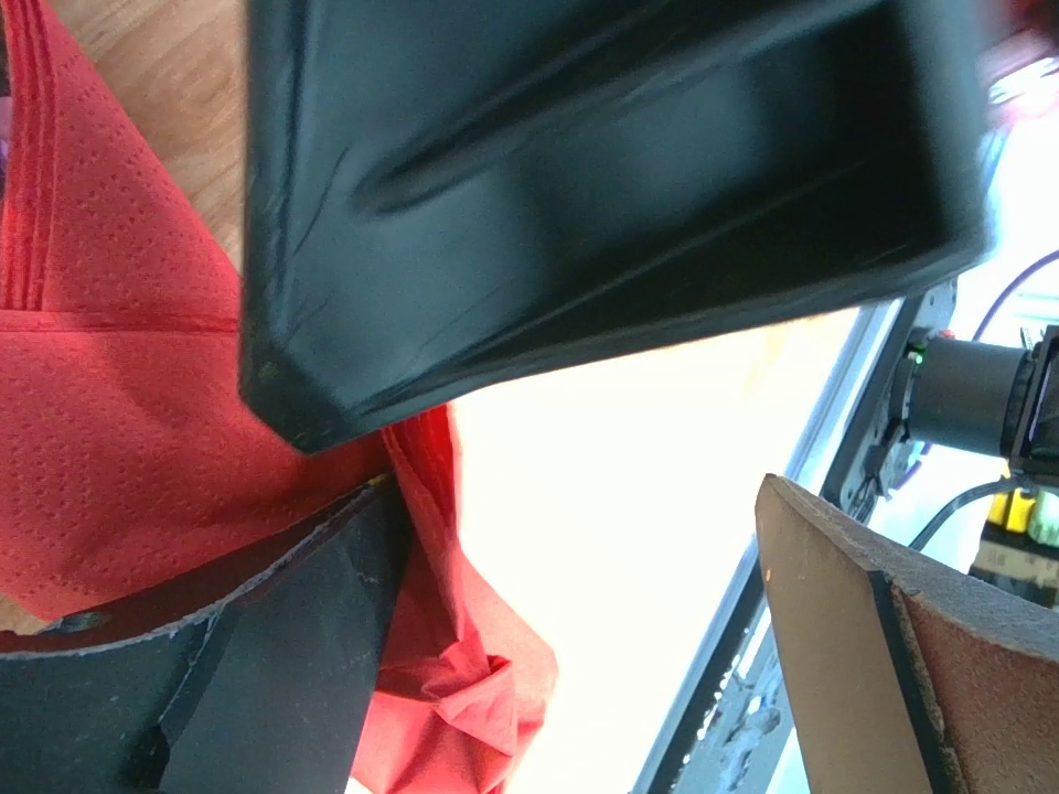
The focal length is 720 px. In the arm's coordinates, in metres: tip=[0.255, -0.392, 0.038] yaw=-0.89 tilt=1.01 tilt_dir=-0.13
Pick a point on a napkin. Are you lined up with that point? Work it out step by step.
Napkin: pixel (65, 448)
Spot straight below the gripper: (471, 459)
Error right in the picture ≈ -0.082 m
Error up in the picture ≈ 0.025 m
Picture right, in the arm's axes = (cos(yaw), sin(yaw)) = (cos(-0.89), sin(-0.89)) = (0.629, -0.777)
Picture up, in the arm's axes = (-sin(yaw), cos(yaw)) = (0.777, 0.629)
Move = error right × picture right + error up × picture up = -0.082 × (0.629, -0.777) + 0.025 × (0.777, 0.629) = (-0.032, 0.079) m
Goal = tip + move = (0.255, -0.392) + (-0.032, 0.079) = (0.223, -0.313) m
Distance to move = √((-0.032)² + 0.079²) = 0.085 m
Lined up (within 0.02 m)? 0.085 ≥ 0.02, so no
